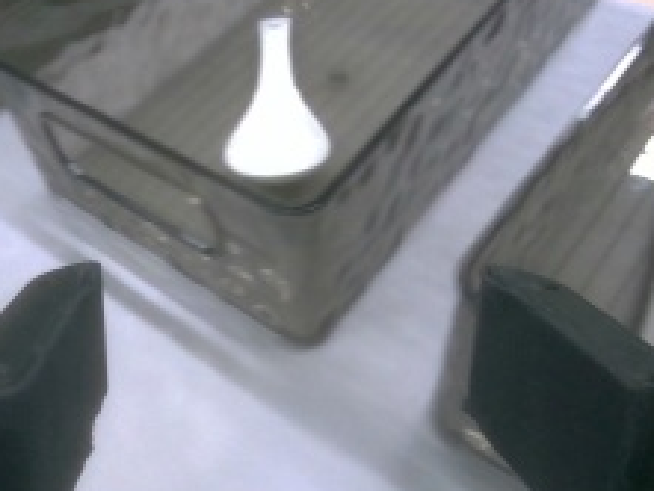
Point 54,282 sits 9 cm from the camera.
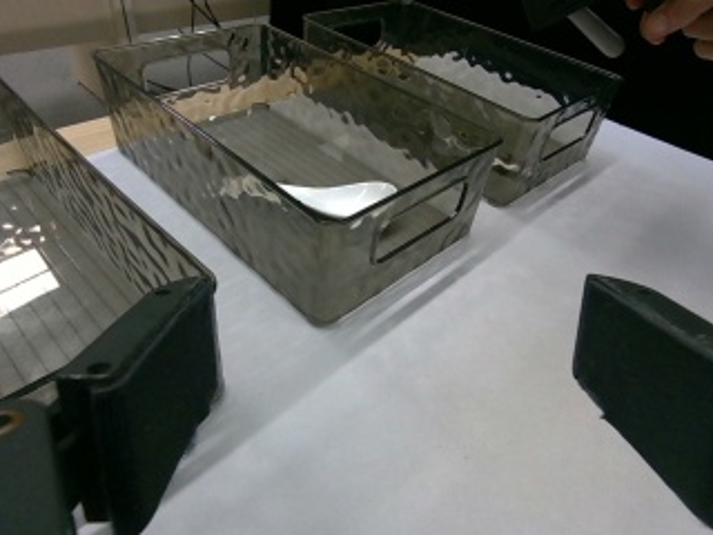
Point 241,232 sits 29 cm from the camera.
